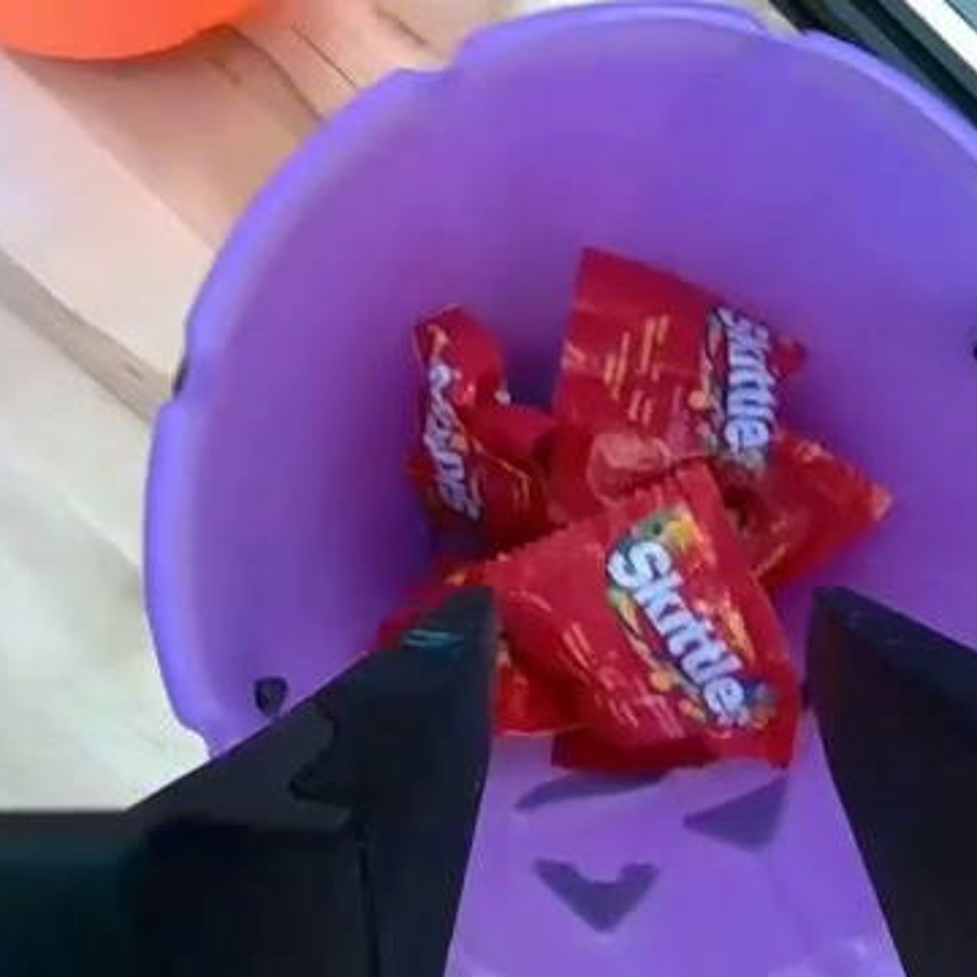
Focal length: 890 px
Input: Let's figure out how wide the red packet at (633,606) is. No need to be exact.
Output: 2 inches
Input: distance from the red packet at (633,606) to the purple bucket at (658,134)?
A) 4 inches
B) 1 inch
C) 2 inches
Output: A)
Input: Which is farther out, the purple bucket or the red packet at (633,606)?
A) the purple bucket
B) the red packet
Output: B)
